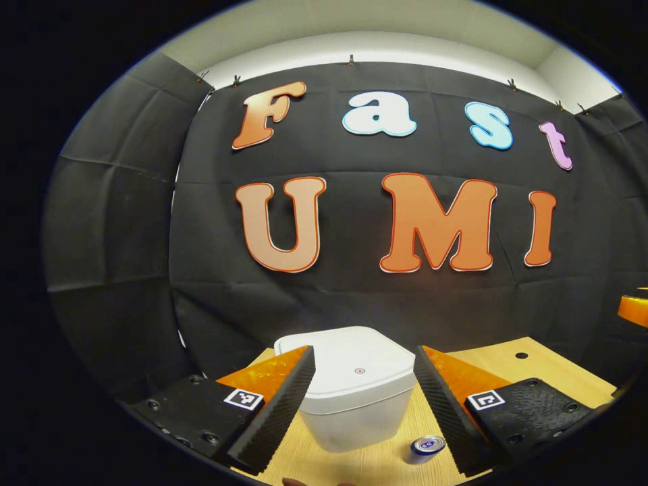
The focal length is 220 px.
**what is distance of pixel (505, 165) to the camera
Measure in centimetres.**
Approx. 47.8 cm

**Please estimate how far pixel (508, 187) lies from the counter @ (524, 368). Measure in centimetres.**
Approx. 72.2 cm

**Seen from the camera, which is farther off, the counter @ (524, 368) or pixel (225, 121)?**
Pixel (225, 121)

**What distance separates pixel (479, 163) from the camera in centimetres?**
Approx. 51.2 cm

**Tell me the distance from the viewpoint to pixel (508, 187). Measure in centimetres.**
Approx. 49.4 cm

**what is distance between pixel (398, 202) and pixel (505, 165)
Measure in centimetres.**
Approx. 41.9 cm

**Looking at this photo, what's the depth of pixel (398, 202) in centimetres?**
Approx. 56.8 cm

